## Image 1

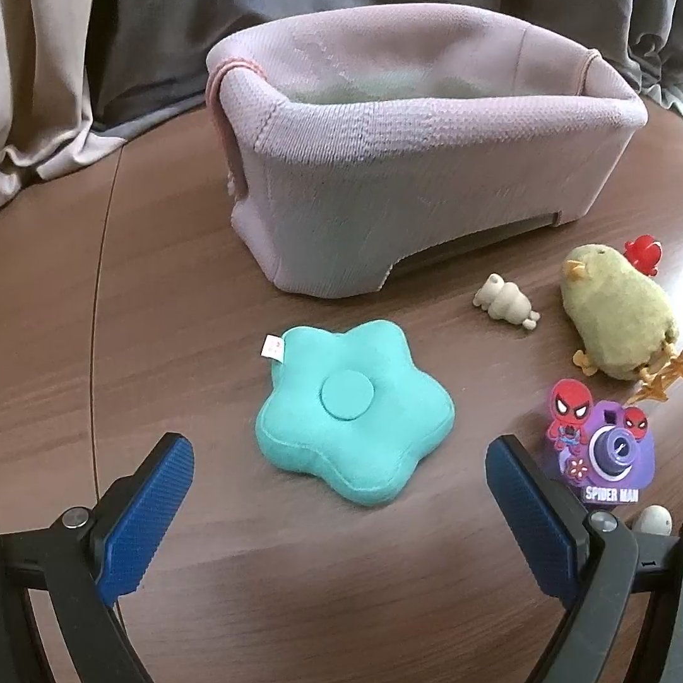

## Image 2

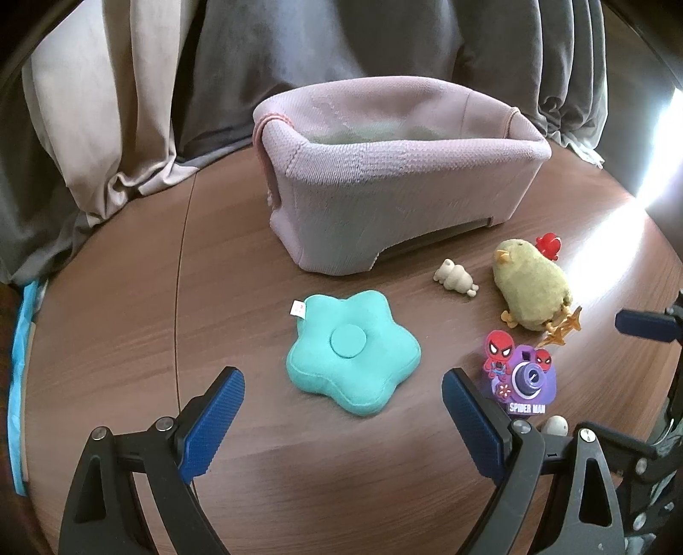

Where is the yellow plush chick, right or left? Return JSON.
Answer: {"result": "right"}
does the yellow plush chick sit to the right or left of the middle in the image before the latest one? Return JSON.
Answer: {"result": "right"}
